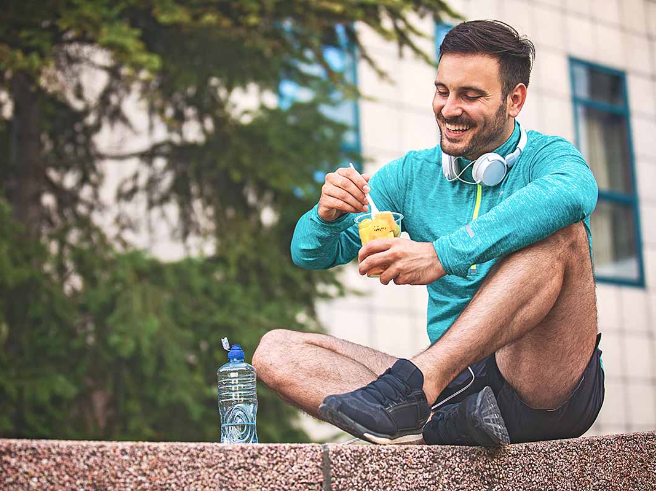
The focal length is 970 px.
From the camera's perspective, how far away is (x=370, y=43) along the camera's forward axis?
34.1 ft

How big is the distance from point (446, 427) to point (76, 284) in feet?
14.6

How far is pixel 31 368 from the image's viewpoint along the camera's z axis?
603cm

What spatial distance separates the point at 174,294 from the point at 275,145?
126cm

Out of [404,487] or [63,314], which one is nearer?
[404,487]

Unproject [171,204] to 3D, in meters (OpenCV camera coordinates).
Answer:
(-1.21, -0.32, 7.40)

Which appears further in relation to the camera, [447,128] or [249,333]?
[249,333]

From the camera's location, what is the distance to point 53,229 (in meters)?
7.11

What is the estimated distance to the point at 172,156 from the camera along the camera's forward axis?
727 centimetres

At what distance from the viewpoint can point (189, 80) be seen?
22.6ft

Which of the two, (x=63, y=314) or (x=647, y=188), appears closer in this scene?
(x=63, y=314)

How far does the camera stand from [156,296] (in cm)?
649

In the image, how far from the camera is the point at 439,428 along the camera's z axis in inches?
103

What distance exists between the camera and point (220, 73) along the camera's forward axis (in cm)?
690

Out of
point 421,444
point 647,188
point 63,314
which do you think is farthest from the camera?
point 647,188

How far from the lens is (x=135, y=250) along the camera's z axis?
664 centimetres

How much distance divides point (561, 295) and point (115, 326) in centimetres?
417

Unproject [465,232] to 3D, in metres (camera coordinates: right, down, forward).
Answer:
(0.37, -0.03, 2.63)

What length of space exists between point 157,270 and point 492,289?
4.48 metres

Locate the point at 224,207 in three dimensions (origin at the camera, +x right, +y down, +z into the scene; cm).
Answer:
(-77, -28, 718)

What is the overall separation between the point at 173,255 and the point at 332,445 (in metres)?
5.42

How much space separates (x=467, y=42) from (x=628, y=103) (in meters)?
11.0

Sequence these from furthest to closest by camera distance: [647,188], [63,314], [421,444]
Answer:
[647,188]
[63,314]
[421,444]
